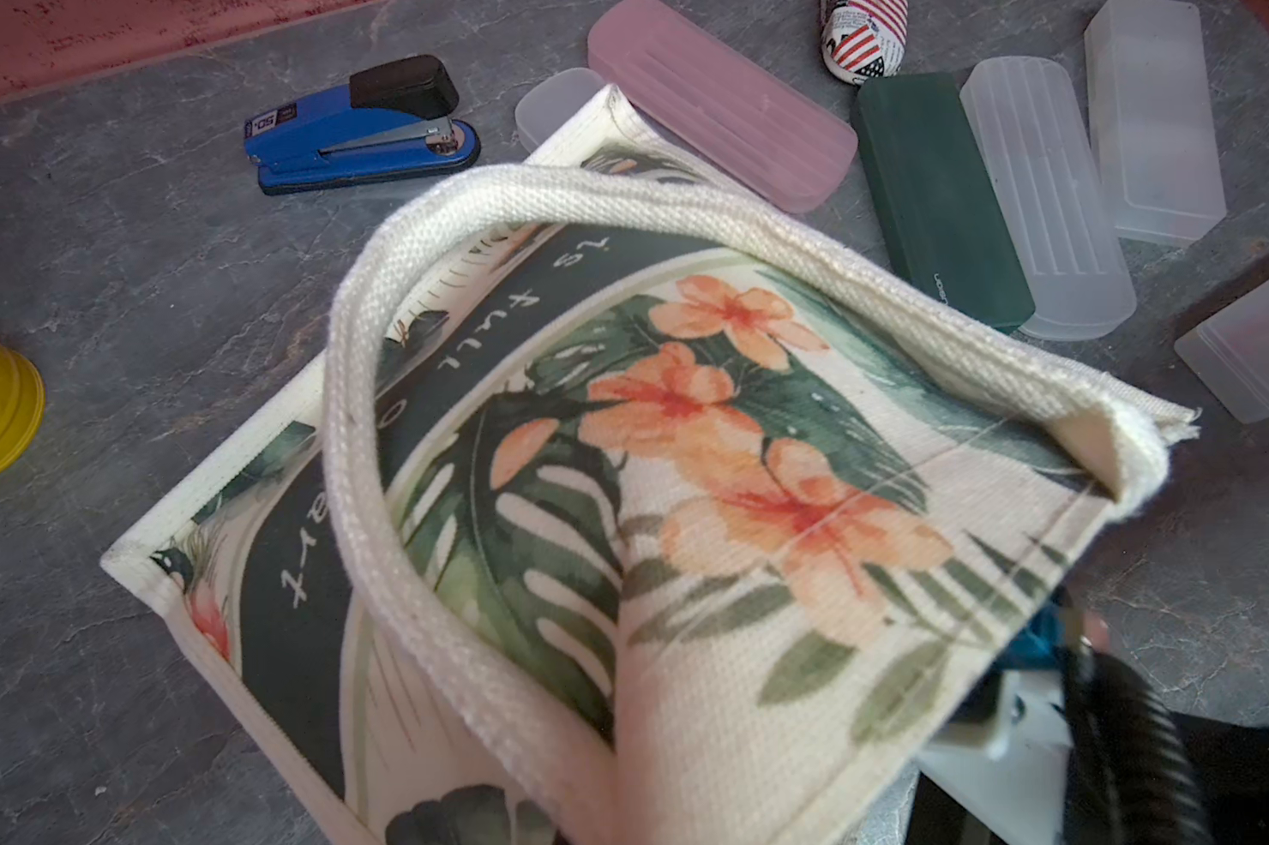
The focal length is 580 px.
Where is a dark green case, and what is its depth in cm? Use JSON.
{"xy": [944, 227], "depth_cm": 38.8}
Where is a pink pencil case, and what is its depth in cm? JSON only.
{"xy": [766, 134], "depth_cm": 42.0}
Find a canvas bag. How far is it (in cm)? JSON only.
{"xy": [772, 509], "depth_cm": 9.7}
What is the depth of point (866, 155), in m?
0.418
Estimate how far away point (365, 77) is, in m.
0.380
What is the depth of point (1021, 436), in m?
0.120
